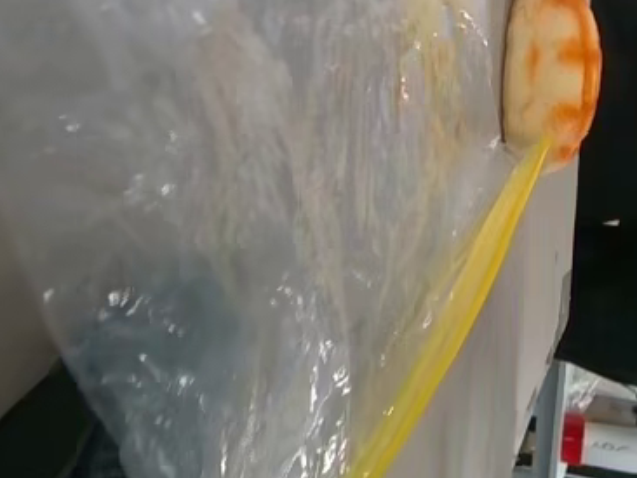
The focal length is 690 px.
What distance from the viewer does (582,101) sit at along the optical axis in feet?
0.940

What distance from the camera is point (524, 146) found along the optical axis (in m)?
0.300

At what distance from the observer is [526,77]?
28.3cm

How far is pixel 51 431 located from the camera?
0.228 ft

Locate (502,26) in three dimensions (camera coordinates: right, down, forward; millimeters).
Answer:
(76, -88, 273)

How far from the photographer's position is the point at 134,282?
0.080 metres

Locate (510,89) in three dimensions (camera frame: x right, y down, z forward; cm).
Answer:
(8.3, -6.5, 28.6)

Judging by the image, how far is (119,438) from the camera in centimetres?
7.8

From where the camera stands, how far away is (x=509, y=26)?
281 mm

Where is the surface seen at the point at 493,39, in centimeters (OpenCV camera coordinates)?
(6.9, -7.9, 26.2)

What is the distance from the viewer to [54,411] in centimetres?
7.2

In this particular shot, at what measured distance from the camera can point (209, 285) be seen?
8.7 centimetres
